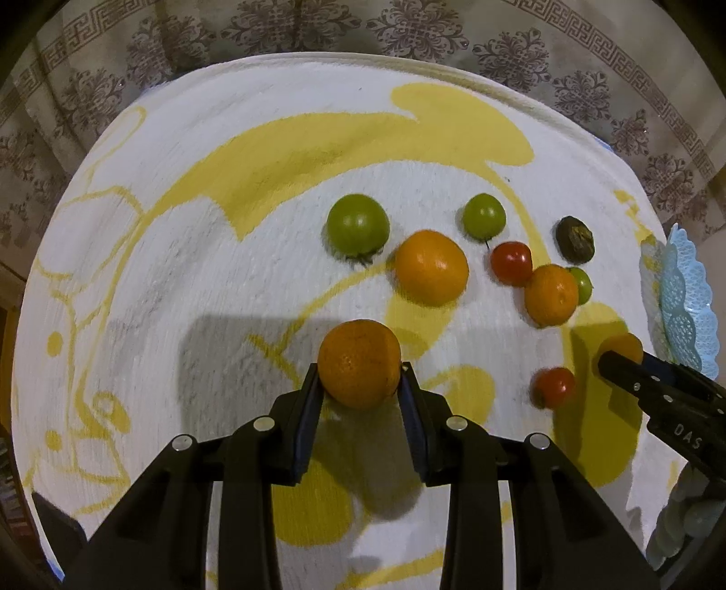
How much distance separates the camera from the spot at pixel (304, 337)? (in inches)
Roughly 5.4 inches
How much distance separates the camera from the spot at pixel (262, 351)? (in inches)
Roughly 5.2 inches
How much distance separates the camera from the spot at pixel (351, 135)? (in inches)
Roughly 7.2 inches
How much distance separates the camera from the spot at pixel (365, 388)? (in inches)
Roughly 3.8 inches
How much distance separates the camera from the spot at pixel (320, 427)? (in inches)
Roughly 5.0 inches
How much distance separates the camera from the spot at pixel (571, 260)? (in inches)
Roughly 7.0 inches
